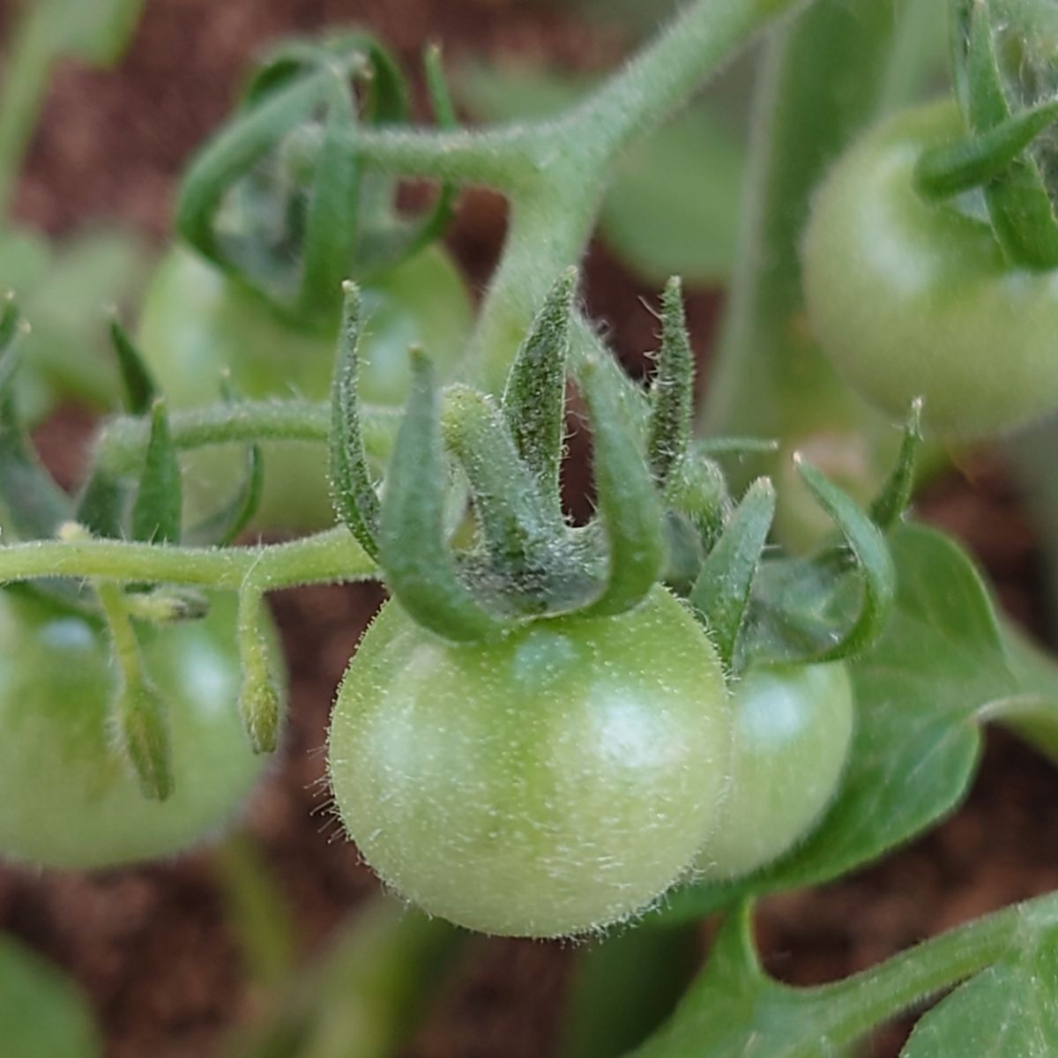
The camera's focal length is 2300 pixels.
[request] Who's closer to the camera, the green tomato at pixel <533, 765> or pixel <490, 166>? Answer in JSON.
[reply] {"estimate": "green tomato at pixel <533, 765>"}
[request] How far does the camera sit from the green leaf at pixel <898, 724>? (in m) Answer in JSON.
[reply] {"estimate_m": 0.15}
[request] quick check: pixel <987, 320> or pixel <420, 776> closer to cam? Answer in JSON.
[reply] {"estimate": "pixel <420, 776>"}
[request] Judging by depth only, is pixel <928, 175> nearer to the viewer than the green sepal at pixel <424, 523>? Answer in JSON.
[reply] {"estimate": false}
